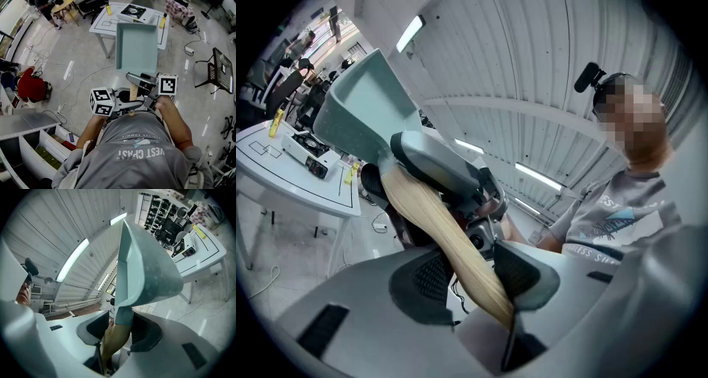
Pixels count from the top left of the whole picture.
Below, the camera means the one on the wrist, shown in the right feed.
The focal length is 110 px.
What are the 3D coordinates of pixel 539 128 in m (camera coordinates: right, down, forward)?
(1.167, -1.063, 1.665)

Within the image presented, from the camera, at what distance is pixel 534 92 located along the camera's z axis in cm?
117.0

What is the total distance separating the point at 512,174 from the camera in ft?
12.96

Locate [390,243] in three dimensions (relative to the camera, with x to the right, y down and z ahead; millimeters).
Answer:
(-1194, 785, 1288)

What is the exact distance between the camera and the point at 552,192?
2957 mm

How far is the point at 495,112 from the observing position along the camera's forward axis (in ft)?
6.65

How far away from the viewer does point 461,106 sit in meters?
2.45

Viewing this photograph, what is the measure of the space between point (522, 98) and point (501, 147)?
5.491 feet

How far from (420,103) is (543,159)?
4311 mm

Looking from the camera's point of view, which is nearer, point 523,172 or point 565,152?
point 565,152

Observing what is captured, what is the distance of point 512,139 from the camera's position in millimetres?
2395

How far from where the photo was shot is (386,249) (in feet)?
3.79

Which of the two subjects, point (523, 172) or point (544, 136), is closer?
point (544, 136)

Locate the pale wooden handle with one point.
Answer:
[439,229]

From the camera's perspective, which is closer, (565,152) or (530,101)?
(530,101)

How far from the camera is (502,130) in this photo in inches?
94.38

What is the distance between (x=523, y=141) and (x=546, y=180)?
3.202 feet

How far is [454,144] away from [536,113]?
3925 mm
